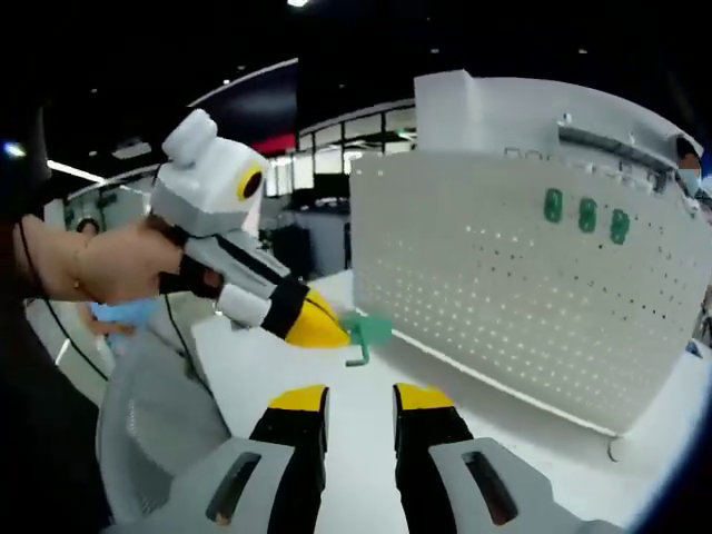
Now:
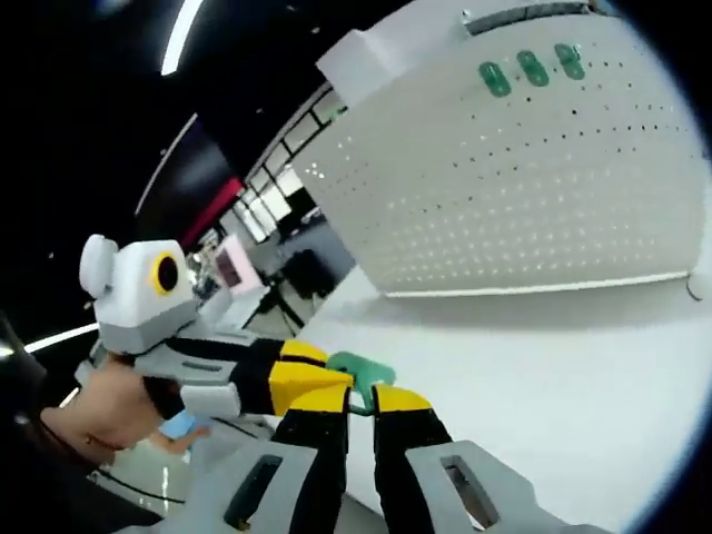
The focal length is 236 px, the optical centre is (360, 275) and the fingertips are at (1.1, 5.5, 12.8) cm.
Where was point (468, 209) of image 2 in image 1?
[468, 287]
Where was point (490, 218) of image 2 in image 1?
[481, 304]
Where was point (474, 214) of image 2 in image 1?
[471, 293]
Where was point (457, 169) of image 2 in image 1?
[479, 252]
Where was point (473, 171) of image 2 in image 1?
[489, 261]
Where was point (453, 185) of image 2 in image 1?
[468, 261]
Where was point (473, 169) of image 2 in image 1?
[491, 259]
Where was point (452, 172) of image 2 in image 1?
[470, 251]
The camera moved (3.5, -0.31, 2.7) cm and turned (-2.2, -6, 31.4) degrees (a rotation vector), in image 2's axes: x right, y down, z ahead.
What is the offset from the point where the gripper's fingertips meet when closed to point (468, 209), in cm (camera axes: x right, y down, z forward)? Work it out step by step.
Match in image 1: (468, 287)
Lens distortion: too large to triangulate
Estimated depth ≈ 29.9 cm
Right of the camera ≈ 15.3 cm
Down from the camera ≈ -9.2 cm
Offset = (right, down, depth) - fingertips = (15.3, -9.2, 29.9) - (1.1, 5.5, 12.8) = (14.2, -14.7, 17.1) cm
Between the fingers? no
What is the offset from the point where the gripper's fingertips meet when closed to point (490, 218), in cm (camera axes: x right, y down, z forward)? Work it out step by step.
Match in image 1: (481, 304)
Lens distortion: too large to triangulate
Estimated depth ≈ 28.8 cm
Right of the camera ≈ 18.1 cm
Down from the camera ≈ -7.9 cm
Offset = (right, down, depth) - fingertips = (18.1, -7.9, 28.8) - (1.1, 5.5, 12.8) = (17.0, -13.4, 16.0) cm
Between the fingers? no
